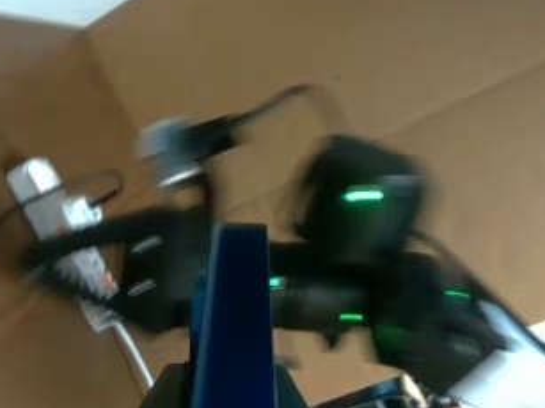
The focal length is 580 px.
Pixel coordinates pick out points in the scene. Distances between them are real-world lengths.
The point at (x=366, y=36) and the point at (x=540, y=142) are 31.6cm apart.
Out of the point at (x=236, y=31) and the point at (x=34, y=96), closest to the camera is the point at (x=34, y=96).
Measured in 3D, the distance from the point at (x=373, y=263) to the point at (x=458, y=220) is 67.5cm.
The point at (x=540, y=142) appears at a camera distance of 92.0cm.
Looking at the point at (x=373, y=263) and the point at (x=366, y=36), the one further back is the point at (x=366, y=36).
